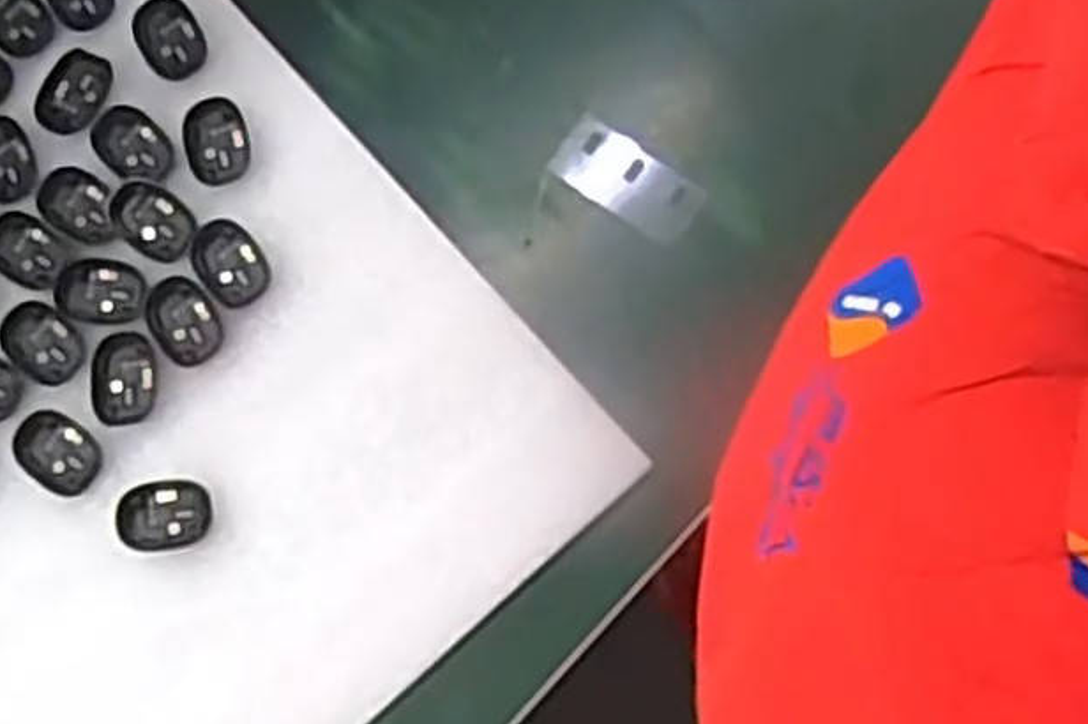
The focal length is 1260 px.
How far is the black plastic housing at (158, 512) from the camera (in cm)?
36.8
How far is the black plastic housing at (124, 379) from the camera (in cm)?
37.7
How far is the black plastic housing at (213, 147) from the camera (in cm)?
39.0
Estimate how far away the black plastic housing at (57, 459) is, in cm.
37.2
